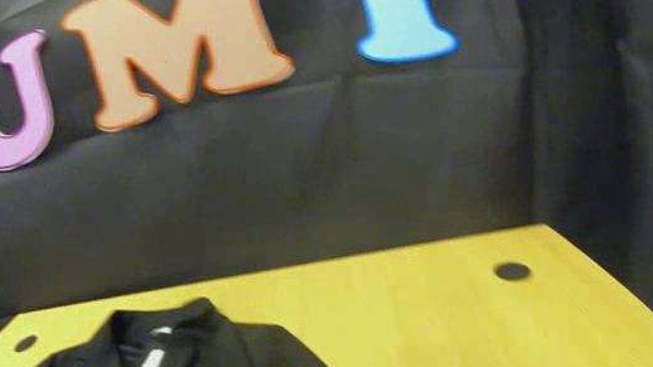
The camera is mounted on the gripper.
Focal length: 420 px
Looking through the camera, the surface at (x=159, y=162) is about 73.0 cm away.
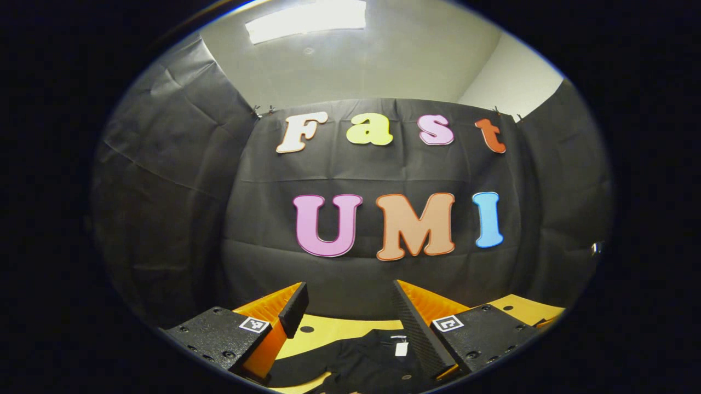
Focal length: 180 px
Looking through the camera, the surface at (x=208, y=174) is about 58.9 cm away.
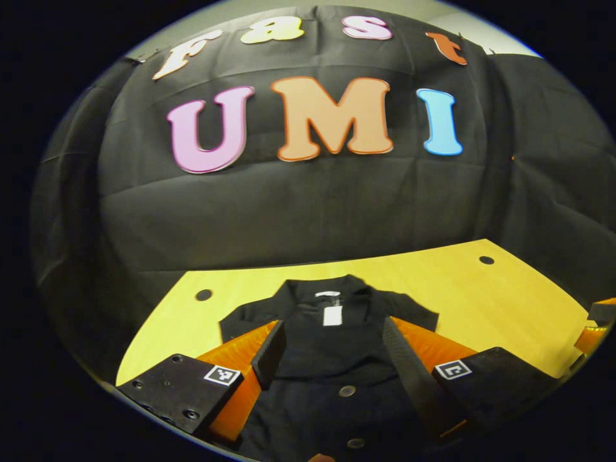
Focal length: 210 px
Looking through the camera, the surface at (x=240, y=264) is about 62.8 cm away.
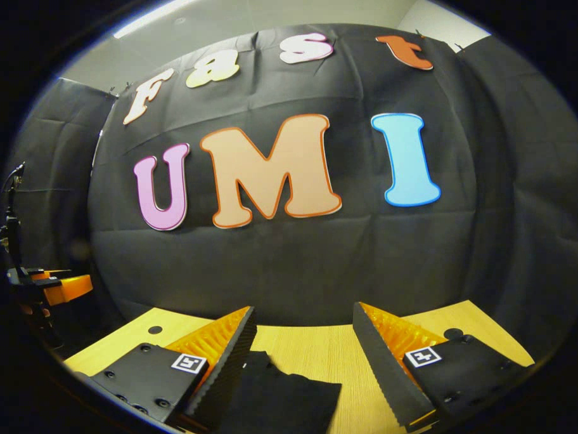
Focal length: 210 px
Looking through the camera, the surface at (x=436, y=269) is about 43.2 cm away.
